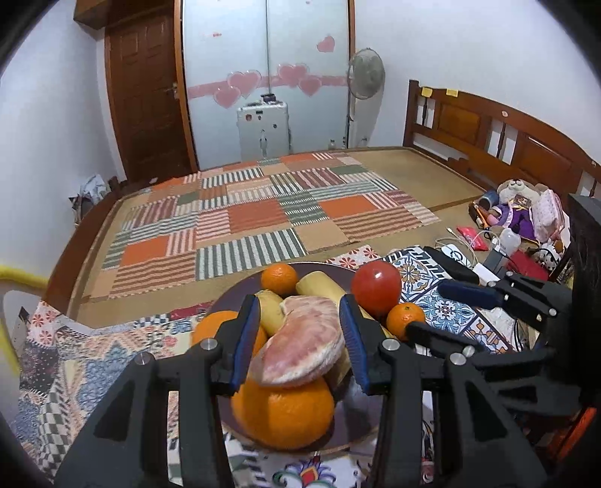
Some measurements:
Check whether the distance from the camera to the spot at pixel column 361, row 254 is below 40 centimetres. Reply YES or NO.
NO.
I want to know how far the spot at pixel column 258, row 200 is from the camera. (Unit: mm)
About 817 millimetres.
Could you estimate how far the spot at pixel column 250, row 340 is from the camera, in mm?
95 millimetres, roughly.
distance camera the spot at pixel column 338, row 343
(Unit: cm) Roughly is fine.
It's 13 centimetres away.
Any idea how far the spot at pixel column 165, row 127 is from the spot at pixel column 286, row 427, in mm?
Roughly 2670 millimetres in a straight line.
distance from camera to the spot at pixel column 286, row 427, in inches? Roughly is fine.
4 inches from the camera.
